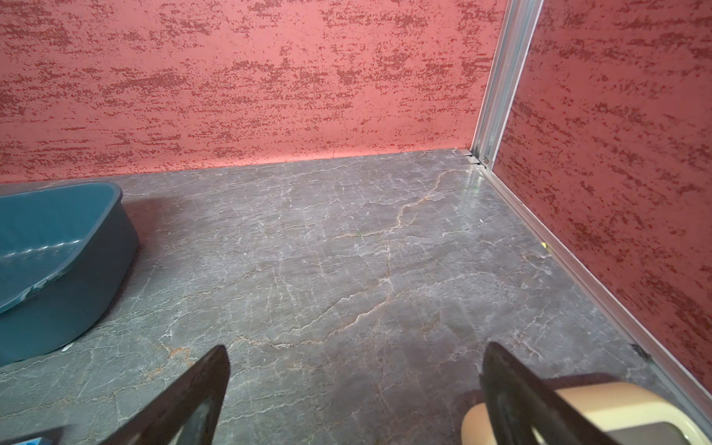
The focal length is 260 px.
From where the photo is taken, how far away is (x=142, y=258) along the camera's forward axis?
0.280 metres

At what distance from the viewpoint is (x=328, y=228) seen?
0.311m

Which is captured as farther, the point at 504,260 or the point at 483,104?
the point at 483,104

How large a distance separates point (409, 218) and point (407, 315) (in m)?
0.126

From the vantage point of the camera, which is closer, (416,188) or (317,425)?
(317,425)

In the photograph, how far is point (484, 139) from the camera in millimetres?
464

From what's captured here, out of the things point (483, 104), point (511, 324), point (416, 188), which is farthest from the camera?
point (483, 104)

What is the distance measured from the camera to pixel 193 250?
0.939 feet

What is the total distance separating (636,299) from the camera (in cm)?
26.8

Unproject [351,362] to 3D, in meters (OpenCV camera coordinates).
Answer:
(-0.004, 0.099, 0.200)

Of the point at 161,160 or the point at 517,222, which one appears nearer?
the point at 517,222

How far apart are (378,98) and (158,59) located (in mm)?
326

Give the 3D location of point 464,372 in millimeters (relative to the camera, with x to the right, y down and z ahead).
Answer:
(79, 102, 193)

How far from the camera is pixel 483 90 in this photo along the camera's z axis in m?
0.434

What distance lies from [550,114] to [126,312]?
0.524 m

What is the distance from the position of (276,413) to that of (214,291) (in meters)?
0.123

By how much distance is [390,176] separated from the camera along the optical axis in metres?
0.392

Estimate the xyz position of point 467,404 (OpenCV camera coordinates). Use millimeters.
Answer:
(75, 114, 179)

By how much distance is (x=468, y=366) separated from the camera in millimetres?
196

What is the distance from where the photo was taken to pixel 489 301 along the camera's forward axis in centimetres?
23.5

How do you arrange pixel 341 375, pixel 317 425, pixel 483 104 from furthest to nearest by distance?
pixel 483 104 > pixel 341 375 > pixel 317 425

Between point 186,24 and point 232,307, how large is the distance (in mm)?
354

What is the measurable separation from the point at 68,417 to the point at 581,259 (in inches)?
19.64
